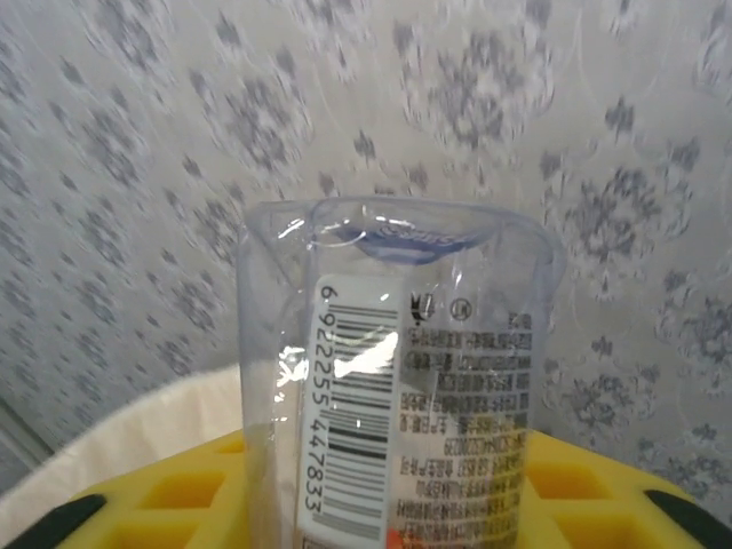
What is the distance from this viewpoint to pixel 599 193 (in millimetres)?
205

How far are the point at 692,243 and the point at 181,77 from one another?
0.888ft

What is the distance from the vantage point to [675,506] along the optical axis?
0.191 feet

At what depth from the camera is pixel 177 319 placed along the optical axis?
372 millimetres

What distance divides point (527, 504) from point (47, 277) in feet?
1.524

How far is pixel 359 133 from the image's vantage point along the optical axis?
0.742ft

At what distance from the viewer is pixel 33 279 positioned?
0.412 m

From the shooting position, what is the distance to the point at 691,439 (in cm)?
27.1

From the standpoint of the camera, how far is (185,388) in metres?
0.264

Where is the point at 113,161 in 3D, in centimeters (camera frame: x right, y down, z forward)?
(-16.8, -7.5, 29.3)

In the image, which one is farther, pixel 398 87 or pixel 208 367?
pixel 208 367

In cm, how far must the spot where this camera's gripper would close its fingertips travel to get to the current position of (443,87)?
16.5

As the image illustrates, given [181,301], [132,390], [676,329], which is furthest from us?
[132,390]

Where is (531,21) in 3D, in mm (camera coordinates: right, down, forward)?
(65, -101, 176)

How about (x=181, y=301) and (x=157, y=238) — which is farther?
(x=181, y=301)

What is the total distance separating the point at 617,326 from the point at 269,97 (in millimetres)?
223

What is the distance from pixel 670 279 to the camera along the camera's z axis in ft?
0.713

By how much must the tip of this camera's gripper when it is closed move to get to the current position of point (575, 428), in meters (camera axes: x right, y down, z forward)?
(0.138, 0.067, 0.203)

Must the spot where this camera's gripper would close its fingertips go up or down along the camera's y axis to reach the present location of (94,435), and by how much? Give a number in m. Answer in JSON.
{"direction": "down", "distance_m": 0.054}

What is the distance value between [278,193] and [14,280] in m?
0.334

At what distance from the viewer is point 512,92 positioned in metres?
0.193

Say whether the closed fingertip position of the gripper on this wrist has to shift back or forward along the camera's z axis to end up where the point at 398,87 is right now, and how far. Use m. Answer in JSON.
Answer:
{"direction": "forward", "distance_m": 0.114}

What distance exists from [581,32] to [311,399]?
0.599 ft

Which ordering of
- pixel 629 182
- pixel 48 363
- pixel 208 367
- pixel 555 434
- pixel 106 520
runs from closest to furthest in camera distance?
pixel 106 520 → pixel 629 182 → pixel 555 434 → pixel 208 367 → pixel 48 363

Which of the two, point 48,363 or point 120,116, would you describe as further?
point 48,363

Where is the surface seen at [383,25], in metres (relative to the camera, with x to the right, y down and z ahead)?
(0.007, -0.109, 0.194)

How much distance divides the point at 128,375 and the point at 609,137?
47.1 cm
